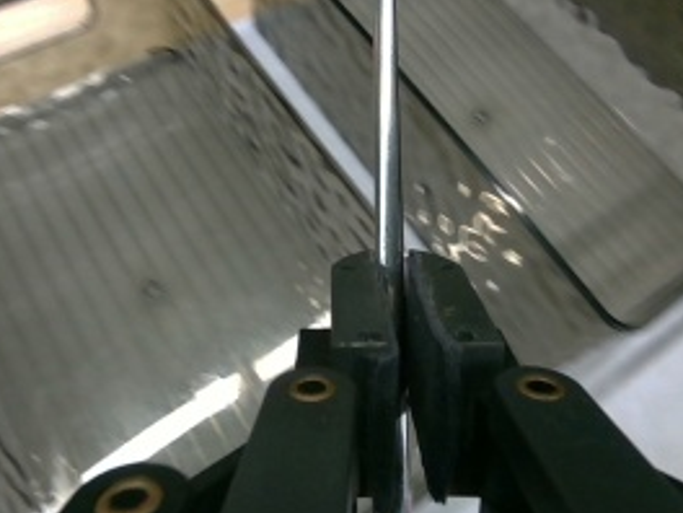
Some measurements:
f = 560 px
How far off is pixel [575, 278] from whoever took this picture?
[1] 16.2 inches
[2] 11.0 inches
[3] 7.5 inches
[3] 7.5 inches
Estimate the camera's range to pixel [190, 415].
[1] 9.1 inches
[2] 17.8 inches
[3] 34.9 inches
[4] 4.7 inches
[1] 9.1 inches
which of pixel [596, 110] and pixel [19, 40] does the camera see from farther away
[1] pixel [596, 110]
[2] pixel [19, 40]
[1] pixel [596, 110]
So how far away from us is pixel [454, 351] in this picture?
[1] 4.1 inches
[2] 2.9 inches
[2] 2.9 inches
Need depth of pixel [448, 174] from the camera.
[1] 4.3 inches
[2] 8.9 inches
[2] 8.9 inches
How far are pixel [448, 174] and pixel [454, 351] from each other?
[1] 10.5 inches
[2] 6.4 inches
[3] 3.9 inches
[2] 6.4 inches
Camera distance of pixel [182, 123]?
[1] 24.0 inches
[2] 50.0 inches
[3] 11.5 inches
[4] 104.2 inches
[3] 11.5 inches
